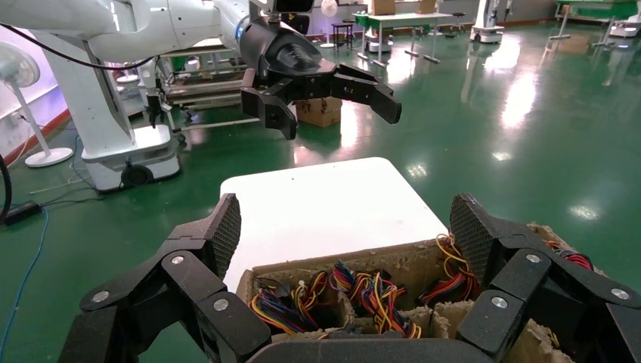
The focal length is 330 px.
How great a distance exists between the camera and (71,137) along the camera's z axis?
117.97 inches

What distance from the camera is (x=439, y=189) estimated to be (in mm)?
2181

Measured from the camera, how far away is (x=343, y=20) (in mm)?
5924

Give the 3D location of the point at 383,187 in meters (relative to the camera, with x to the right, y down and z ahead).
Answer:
(0.184, 0.006, 1.000)

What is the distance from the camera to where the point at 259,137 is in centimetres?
292.5

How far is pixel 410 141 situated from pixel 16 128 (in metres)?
3.30

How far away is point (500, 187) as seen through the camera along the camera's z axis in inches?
84.90

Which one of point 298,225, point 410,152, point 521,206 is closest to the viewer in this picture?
point 298,225

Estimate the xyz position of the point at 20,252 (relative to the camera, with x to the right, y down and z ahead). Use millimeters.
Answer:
(-1578, 349, 1703)

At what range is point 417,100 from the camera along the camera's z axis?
3.61 m

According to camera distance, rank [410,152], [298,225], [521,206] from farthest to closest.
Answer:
[410,152], [521,206], [298,225]

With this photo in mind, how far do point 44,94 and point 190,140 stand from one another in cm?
162.5

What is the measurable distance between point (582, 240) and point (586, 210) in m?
0.29

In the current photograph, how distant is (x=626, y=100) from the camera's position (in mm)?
3357

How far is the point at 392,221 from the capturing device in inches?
33.94

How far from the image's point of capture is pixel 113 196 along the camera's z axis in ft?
7.03

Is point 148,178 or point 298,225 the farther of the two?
point 148,178

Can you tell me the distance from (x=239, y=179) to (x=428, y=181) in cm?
155.9

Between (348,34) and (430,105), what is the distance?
336.1 cm

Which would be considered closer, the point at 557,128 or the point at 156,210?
the point at 156,210

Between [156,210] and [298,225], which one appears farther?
[156,210]

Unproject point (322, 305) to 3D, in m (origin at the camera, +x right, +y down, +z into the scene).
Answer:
(0.000, 0.146, 0.399)

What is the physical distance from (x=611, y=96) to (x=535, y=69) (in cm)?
116.1
